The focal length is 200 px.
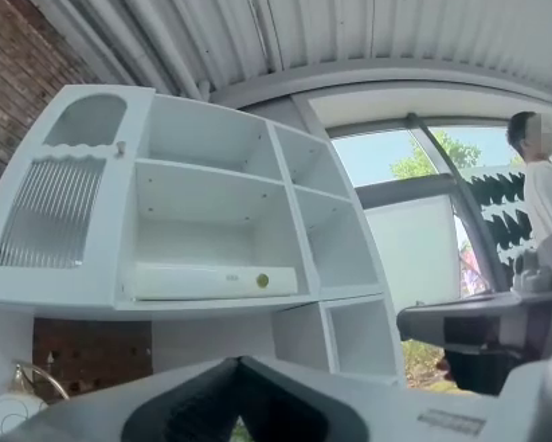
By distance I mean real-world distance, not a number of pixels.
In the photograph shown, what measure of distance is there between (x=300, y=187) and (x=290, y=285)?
0.293 meters

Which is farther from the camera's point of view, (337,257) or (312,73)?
(312,73)

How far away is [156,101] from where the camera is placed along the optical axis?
523mm

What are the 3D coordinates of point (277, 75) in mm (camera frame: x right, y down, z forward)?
(51, -1065, 1378)

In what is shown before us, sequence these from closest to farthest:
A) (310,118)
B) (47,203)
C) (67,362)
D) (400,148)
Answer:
1. (47,203)
2. (67,362)
3. (310,118)
4. (400,148)

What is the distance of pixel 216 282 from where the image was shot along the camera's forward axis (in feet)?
1.059

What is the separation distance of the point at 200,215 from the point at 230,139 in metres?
0.327

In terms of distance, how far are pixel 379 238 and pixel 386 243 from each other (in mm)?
54

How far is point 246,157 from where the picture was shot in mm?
824

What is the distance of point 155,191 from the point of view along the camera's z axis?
453 mm

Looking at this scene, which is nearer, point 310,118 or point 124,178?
point 124,178

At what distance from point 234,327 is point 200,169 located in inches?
26.26

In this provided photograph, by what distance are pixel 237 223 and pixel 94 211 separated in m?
0.458

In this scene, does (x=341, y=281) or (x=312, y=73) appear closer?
(x=341, y=281)

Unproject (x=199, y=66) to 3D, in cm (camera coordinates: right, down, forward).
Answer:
(-48.9, -114.6, 124.8)

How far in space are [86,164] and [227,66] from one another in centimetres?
144.6

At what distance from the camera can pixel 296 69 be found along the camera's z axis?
139.1 cm

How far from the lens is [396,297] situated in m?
1.110

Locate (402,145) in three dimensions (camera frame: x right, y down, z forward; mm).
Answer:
(1017, -611, 1548)

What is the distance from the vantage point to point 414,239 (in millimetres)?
1266

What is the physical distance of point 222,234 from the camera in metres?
0.647

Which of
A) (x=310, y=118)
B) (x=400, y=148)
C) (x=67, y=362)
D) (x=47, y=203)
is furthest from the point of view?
(x=400, y=148)

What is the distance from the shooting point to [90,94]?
1.248 feet
